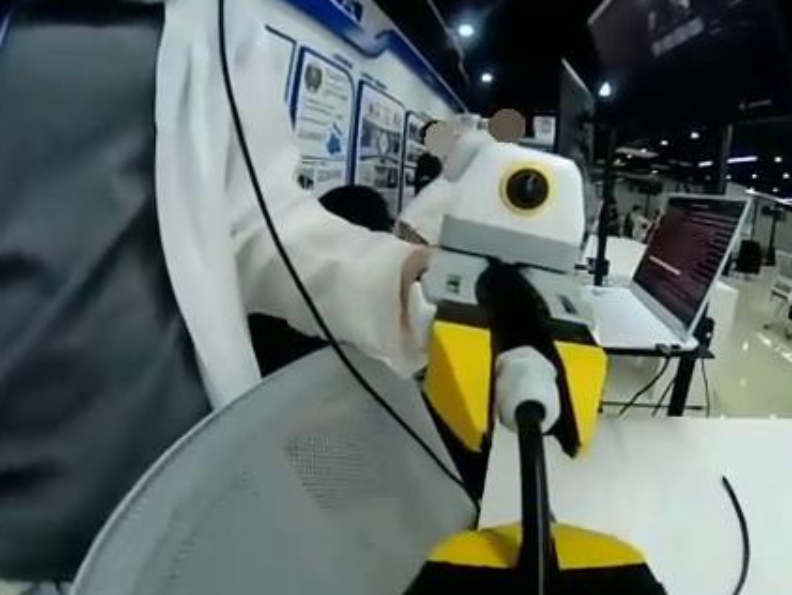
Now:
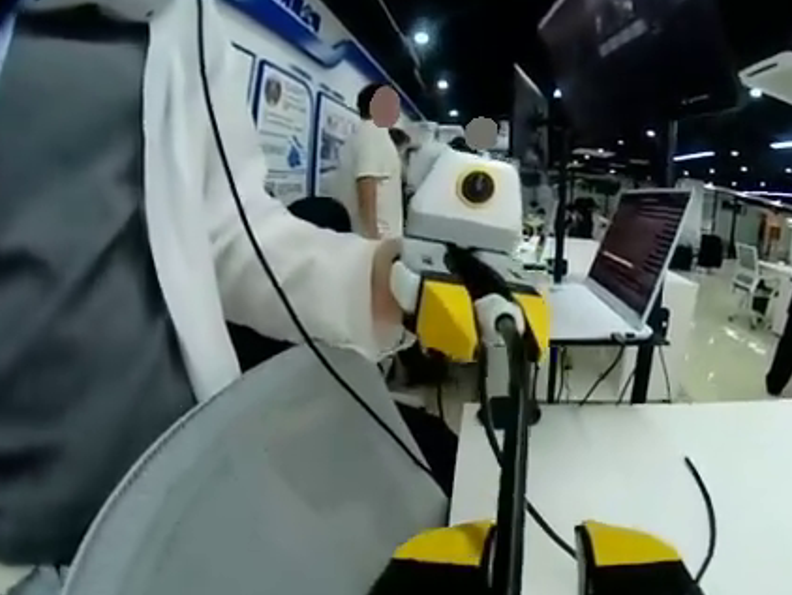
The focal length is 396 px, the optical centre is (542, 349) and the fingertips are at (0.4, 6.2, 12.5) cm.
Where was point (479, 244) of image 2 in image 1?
[527, 260]
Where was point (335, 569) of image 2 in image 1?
[356, 580]
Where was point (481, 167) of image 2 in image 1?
[533, 165]
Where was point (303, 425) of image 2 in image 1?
[327, 432]
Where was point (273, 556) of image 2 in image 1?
[290, 568]
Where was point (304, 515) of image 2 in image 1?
[327, 524]
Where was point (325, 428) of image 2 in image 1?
[351, 436]
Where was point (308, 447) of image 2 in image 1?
[333, 455]
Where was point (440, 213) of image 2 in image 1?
[479, 219]
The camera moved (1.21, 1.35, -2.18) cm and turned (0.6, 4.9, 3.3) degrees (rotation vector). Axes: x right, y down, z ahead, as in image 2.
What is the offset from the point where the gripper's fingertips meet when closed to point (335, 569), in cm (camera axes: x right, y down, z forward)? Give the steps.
Same point in image 1: (356, 580)
Lens distortion: too large to triangulate
Depth by eye ≈ 23.9 cm
Right of the camera ≈ -16.0 cm
Down from the camera ≈ 17.0 cm
Offset = (right, down, depth) - fingertips = (-16.0, 17.0, 23.9) - (0.4, 6.2, 12.5) = (-16.4, 10.8, 11.4) cm
Between the fingers? no
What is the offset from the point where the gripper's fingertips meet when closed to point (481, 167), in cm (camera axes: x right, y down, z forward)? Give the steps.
Same point in image 1: (533, 165)
Lens distortion: too large to triangulate
Depth by eye ≈ 23.6 cm
Right of the camera ≈ -4.0 cm
Down from the camera ≈ -11.8 cm
Offset = (right, down, depth) - fingertips = (-4.0, -11.8, 23.6) - (0.4, 6.2, 12.5) = (-4.4, -18.0, 11.1) cm
Between the fingers? no
